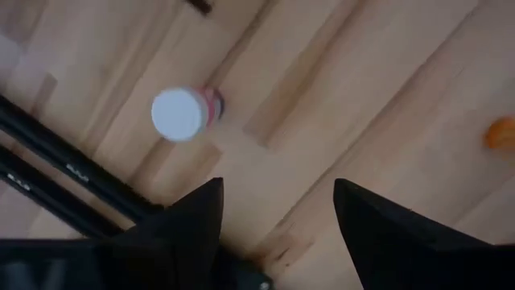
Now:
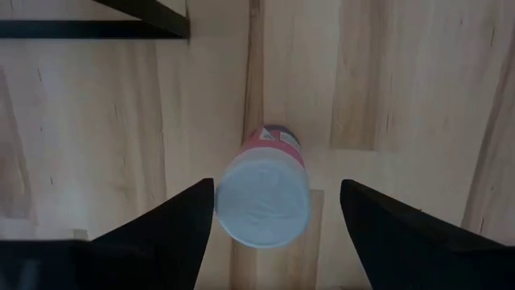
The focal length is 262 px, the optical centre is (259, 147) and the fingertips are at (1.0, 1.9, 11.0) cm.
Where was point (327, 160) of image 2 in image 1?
[236, 135]
